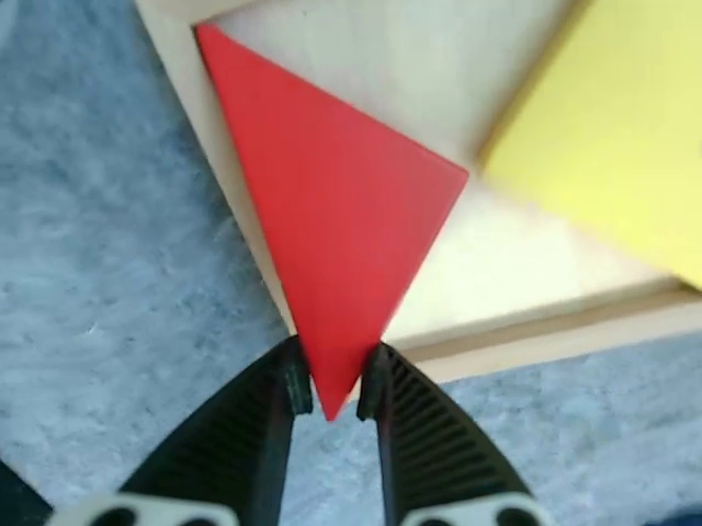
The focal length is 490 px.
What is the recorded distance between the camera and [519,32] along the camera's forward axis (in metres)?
0.111

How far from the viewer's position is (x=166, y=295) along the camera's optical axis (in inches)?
5.79

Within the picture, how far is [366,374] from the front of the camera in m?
0.114

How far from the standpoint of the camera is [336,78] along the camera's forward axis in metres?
0.117

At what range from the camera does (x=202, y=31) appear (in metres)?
0.107

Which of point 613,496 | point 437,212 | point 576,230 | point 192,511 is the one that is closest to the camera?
point 192,511

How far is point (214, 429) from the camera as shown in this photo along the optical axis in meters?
0.090

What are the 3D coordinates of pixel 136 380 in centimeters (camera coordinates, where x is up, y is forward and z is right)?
(-3.9, 16.3, -7.5)

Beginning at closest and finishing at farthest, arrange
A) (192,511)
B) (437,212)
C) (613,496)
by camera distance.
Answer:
(192,511)
(437,212)
(613,496)

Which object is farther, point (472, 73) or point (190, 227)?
point (190, 227)

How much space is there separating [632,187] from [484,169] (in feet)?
0.116

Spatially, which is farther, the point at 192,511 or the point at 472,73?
the point at 472,73

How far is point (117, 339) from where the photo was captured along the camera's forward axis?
0.156 metres

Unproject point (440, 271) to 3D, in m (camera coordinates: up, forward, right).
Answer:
(-0.002, 0.139, 0.021)

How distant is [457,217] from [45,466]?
177mm

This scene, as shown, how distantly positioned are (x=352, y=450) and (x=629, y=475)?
9.7 centimetres

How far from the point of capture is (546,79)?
0.111m

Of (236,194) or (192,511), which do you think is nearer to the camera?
(192,511)

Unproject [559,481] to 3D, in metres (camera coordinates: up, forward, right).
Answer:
(-0.077, 0.176, 0.069)

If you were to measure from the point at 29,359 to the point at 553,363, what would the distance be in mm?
167

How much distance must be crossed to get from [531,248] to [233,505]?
98 mm

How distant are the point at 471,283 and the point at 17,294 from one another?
0.443ft

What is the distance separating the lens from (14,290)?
148 millimetres
